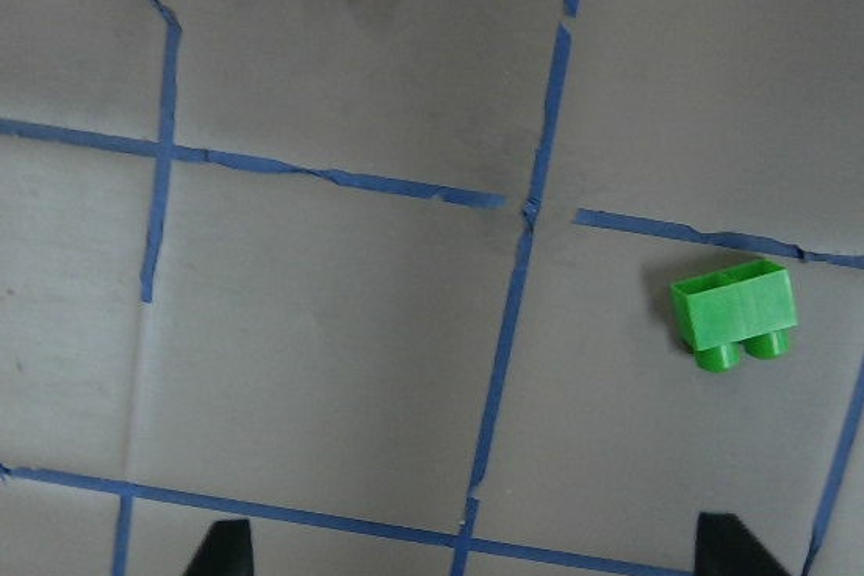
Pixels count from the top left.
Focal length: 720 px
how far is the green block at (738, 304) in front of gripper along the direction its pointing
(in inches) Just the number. 11.0
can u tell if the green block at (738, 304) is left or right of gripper right
